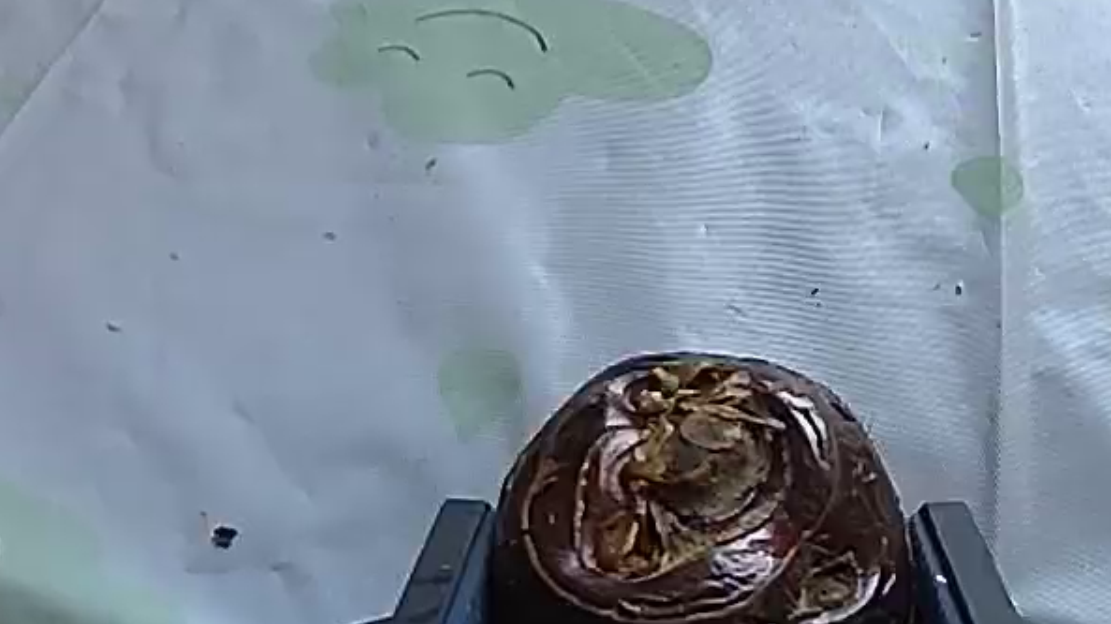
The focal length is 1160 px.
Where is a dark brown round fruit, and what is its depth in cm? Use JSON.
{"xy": [703, 529], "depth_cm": 10.4}
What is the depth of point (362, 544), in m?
0.124
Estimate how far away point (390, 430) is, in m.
0.135
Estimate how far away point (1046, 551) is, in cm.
12.3
